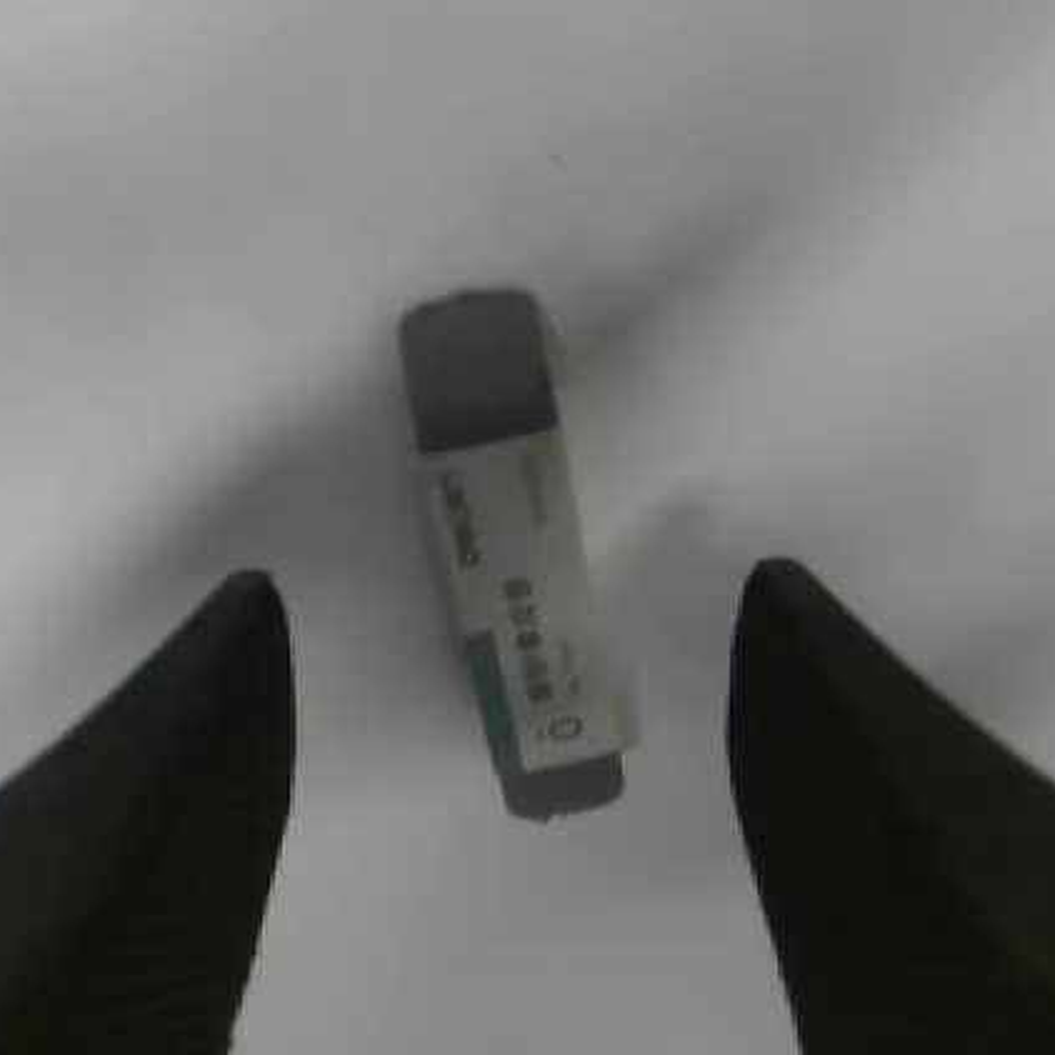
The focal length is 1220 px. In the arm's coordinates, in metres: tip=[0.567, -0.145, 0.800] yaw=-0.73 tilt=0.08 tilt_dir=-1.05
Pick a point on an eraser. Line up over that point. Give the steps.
Eraser: at (496, 478)
Spot straight below the gripper: (508, 585)
Error right in the picture ≈ -0.001 m
Error up in the picture ≈ 0.014 m
Picture right, in the arm's axes = (cos(yaw), sin(yaw)) = (cos(-0.73), sin(-0.73)) = (0.745, -0.667)
Picture up, in the arm's axes = (-sin(yaw), cos(yaw)) = (0.667, 0.745)
Move = error right · picture right + error up · picture up = -0.001 · (0.745, -0.667) + 0.014 · (0.667, 0.745) = (0.009, 0.011) m
New position = tip + move = (0.567, -0.145) + (0.009, 0.011) = (0.576, -0.134) m
Distance to move = √(0.009² + 0.011²) = 0.014 m
Lined up to begin with (within 0.02 m)? 0.014 < 0.02, so yes
